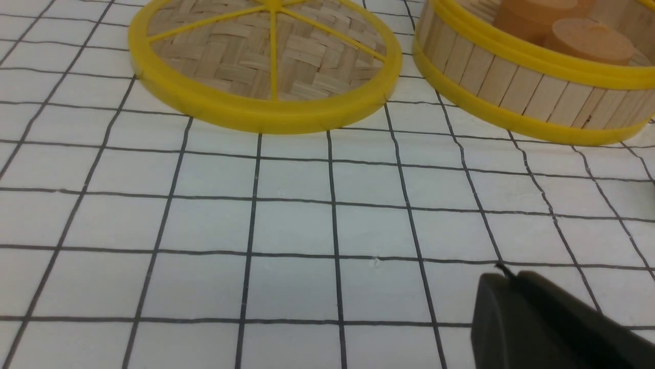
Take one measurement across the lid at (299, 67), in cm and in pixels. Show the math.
True size ≈ 20.2 cm
Edges: (133, 67), (400, 67)
Apparent size = 400 - 133 = 267 px
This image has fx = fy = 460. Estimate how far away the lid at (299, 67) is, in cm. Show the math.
Depth = focal length * true size / apparent size = 460 * 20.2 / 267 = 34.8 cm
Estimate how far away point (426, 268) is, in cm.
26.2
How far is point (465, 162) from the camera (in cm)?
33.1
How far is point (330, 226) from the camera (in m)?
0.27
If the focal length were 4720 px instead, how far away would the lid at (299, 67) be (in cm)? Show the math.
Depth = focal length * true size / apparent size = 4720 * 20.2 / 267 = 357.1 cm
